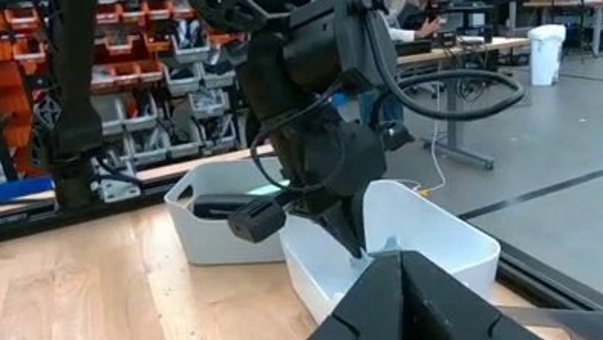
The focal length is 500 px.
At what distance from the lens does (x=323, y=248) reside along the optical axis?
1.679 feet

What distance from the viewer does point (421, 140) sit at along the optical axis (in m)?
3.549

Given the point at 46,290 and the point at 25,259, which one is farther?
the point at 25,259

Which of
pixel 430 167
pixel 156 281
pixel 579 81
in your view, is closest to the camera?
pixel 156 281

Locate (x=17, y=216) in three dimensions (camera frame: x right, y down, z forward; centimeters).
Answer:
(-39.1, 6.6, 72.2)

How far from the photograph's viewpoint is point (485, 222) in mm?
2323

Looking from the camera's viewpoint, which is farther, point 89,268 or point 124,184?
point 124,184

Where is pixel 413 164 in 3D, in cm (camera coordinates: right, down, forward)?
(72.4, -3.3, 313.4)

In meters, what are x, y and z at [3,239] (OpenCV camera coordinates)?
(-0.395, 0.094, 0.696)

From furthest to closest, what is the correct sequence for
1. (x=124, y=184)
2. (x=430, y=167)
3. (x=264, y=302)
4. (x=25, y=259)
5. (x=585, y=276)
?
(x=430, y=167)
(x=585, y=276)
(x=124, y=184)
(x=25, y=259)
(x=264, y=302)

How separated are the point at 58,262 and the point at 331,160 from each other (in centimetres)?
40.3

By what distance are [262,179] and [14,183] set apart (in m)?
2.371

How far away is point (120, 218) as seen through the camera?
73.2 centimetres

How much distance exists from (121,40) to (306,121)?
6.673 feet

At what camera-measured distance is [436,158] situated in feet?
10.553

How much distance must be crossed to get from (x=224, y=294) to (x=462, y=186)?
2451mm

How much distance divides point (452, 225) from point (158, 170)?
59.0cm

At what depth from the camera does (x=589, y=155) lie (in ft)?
9.693

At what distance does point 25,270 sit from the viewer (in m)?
0.608

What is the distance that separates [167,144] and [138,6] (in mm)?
601

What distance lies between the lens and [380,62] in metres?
0.366

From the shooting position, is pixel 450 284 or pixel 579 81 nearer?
pixel 450 284

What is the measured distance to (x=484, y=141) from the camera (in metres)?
3.406
